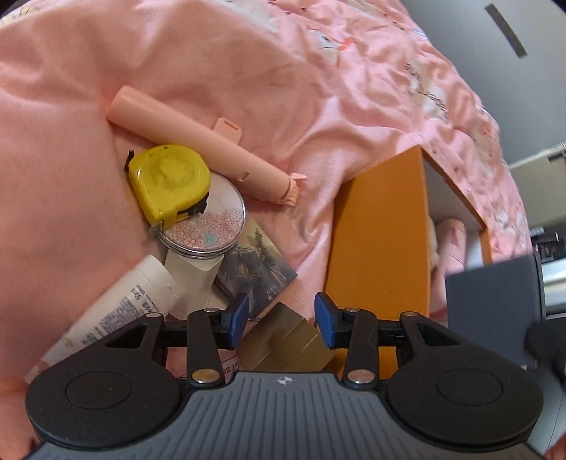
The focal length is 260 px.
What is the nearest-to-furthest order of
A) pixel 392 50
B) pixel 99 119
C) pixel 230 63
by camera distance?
1. pixel 99 119
2. pixel 230 63
3. pixel 392 50

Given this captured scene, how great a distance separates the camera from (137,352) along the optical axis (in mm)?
64

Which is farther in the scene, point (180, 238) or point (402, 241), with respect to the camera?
point (402, 241)

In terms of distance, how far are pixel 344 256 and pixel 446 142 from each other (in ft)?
1.48

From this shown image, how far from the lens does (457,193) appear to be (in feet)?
0.82

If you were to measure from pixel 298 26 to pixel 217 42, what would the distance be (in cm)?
15.1

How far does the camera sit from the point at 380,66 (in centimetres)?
39.4

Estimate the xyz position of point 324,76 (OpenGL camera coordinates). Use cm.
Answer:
(4.9, 19.7, -28.0)

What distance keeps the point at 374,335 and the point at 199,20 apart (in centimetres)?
24.4

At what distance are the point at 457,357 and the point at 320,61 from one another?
0.34 metres

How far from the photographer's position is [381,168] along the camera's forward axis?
242 mm

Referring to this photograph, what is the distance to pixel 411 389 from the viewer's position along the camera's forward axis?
5.1 cm

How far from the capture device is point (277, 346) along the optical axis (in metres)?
0.18

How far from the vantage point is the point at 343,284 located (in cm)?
23.0

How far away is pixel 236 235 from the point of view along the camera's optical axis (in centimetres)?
17.5

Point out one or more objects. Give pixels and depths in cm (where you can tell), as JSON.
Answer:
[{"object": "grey case", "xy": [492, 311]}, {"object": "round compact", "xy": [209, 223], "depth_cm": 16.8}, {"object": "orange box", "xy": [379, 247], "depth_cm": 20.8}, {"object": "yellow tape measure", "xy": [168, 184], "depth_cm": 14.4}, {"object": "picture card", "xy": [256, 267]}, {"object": "bed", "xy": [219, 74], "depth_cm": 18.7}]

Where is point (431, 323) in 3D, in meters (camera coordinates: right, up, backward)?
(0.055, -0.033, -0.084)

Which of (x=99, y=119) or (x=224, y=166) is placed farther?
(x=224, y=166)
